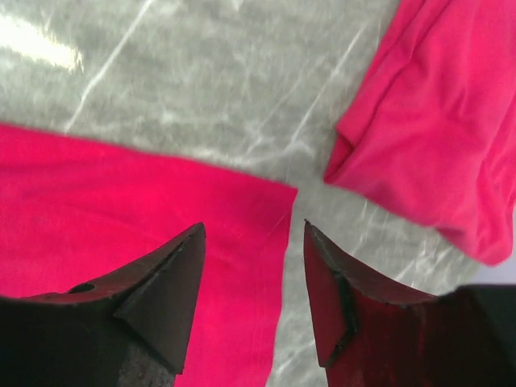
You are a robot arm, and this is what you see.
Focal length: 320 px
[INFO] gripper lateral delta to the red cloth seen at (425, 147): 4.8 inches to the right.
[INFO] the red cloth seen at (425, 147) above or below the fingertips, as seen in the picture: Above.
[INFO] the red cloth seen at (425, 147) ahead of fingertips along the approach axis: 3.7 inches.
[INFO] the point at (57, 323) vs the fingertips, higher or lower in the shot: Lower.
